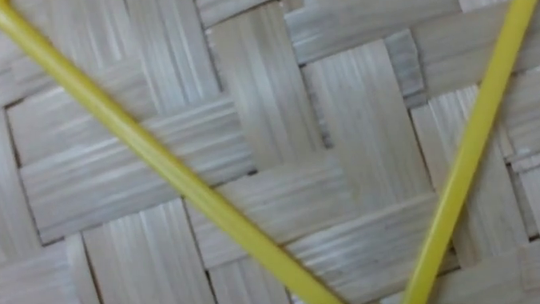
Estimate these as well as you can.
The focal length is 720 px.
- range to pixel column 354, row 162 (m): 0.120
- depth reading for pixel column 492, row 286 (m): 0.118
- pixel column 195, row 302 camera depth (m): 0.123
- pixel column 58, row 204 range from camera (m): 0.128
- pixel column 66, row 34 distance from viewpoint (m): 0.130
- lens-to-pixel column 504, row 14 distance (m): 0.119
